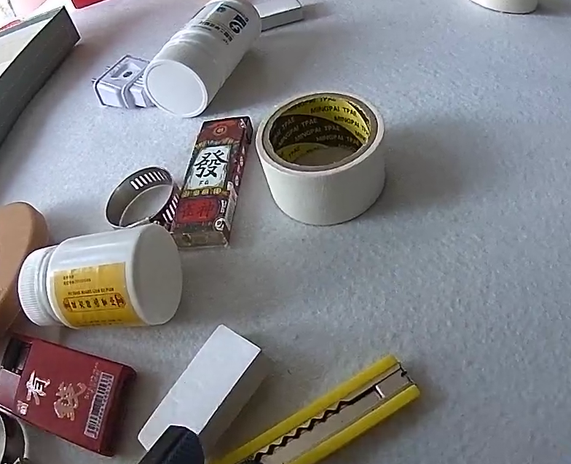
> Could you estimate how far the spot at pixel 272,248 is from the camera?
17.6 cm
> Could you estimate how far the spot at pixel 289,302 is from the camera?
16.1 cm
> Could you estimate how far the spot at pixel 288,440 is from the camera?
12.7 cm
> Could you estimate how far the spot at pixel 199,291 is from the camera?
17.1 cm
> Could you estimate how far the spot at pixel 475,202 is from the camera?
17.0 cm
